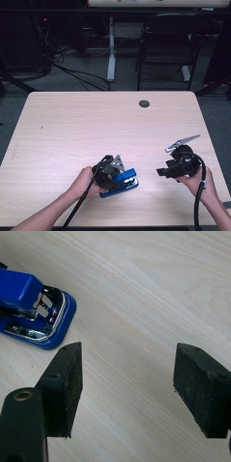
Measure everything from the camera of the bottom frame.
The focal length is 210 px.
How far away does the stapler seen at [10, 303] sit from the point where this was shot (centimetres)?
15.0 cm
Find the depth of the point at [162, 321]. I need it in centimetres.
18.2 cm
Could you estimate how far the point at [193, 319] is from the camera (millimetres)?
178 mm
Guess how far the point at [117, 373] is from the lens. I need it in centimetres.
17.7 cm
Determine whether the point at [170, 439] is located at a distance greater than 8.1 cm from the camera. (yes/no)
yes
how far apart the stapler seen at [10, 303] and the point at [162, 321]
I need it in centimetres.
12.2 cm
